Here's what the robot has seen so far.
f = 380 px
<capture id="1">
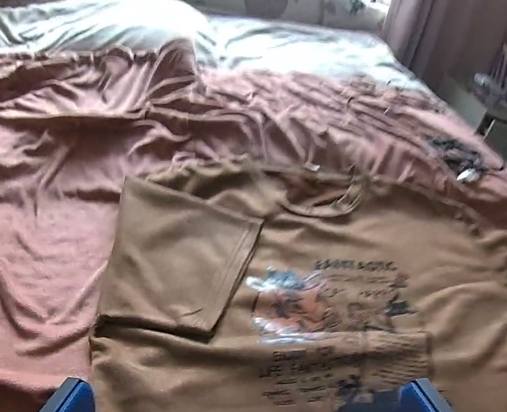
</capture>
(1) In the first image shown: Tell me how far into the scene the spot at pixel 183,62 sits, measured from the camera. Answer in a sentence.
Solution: I'd say 71.3 centimeters.
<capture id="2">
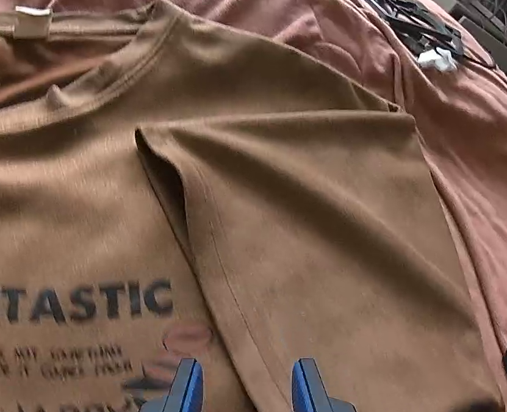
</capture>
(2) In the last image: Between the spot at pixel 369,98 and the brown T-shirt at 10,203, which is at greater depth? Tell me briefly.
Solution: Probably the spot at pixel 369,98.
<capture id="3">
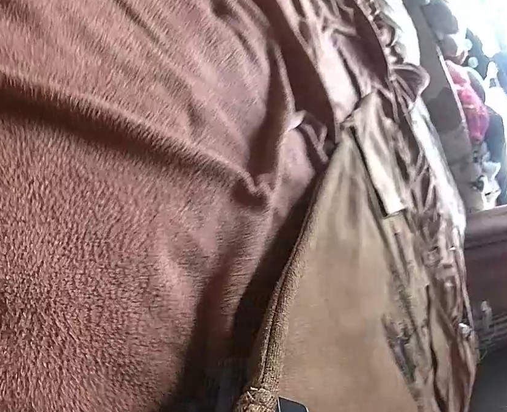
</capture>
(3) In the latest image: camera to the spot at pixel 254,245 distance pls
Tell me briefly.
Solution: Depth: 18.0 centimeters.
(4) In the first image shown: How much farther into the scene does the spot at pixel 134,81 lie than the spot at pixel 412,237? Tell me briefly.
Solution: Looks like 19.6 centimeters.
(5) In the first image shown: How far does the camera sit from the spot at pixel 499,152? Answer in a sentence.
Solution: It's about 137.7 centimeters away.
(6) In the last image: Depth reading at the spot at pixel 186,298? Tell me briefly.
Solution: About 13.8 centimeters.
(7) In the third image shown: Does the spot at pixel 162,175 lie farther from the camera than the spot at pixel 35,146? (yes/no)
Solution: Yes
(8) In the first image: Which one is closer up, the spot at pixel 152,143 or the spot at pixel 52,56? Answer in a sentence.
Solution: The spot at pixel 152,143 is nearer the lens.
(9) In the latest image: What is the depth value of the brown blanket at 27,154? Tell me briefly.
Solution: Estimated at 9.6 centimeters.
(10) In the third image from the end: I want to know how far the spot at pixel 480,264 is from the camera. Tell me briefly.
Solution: 49.4 centimeters from the camera.
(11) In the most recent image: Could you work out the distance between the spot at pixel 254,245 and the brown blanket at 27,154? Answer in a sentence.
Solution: It comes to 11.3 centimeters.
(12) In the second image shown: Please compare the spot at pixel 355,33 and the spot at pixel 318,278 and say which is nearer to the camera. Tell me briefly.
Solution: Should be the spot at pixel 318,278.
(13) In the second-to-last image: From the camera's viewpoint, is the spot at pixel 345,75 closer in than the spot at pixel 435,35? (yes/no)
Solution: Yes
